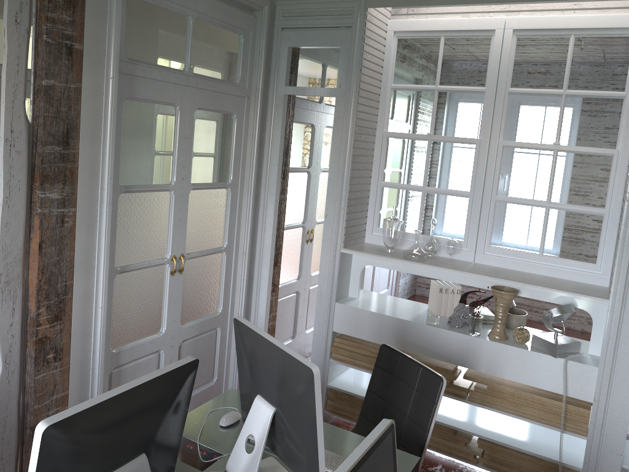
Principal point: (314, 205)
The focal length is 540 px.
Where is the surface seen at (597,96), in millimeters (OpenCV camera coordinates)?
(1552, -595, 2977)

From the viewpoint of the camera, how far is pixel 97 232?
8.29 ft

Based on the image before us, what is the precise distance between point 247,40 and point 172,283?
1545mm

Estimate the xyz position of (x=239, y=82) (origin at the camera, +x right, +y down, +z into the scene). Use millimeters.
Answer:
(-463, -762, 3374)

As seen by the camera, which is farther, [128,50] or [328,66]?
[328,66]

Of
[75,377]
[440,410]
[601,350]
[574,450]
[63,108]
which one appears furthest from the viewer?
[440,410]

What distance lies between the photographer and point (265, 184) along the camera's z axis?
3614 mm

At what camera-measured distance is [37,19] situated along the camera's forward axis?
219cm

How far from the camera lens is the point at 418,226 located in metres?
3.49

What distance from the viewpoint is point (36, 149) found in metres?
2.24

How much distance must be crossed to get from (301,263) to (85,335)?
2.10m

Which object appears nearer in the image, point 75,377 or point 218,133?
point 75,377

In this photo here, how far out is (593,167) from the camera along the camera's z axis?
3.01 m

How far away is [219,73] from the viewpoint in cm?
322

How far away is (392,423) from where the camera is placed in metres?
1.27

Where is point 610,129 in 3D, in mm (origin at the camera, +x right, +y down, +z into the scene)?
(1610, -411, 2961)

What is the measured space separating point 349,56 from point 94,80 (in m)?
1.52

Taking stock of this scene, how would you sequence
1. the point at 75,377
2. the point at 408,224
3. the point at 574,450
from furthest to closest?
the point at 408,224 → the point at 574,450 → the point at 75,377

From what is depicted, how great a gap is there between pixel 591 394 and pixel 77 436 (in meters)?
2.52

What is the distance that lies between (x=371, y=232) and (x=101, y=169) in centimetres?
182

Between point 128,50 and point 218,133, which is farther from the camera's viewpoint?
point 218,133

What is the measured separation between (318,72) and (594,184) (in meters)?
1.75

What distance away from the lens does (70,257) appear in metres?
2.42
